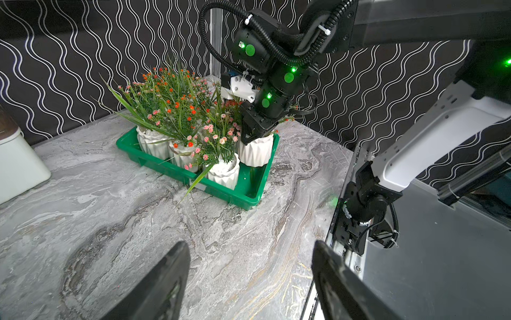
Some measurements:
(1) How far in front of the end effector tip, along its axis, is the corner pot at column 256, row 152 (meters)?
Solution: Roughly 0.309 m.
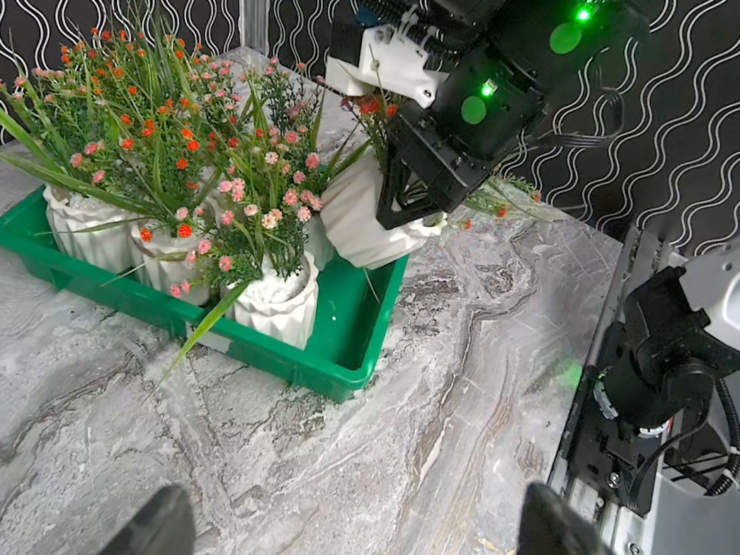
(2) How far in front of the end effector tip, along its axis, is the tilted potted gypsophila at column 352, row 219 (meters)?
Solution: Roughly 0.287 m.
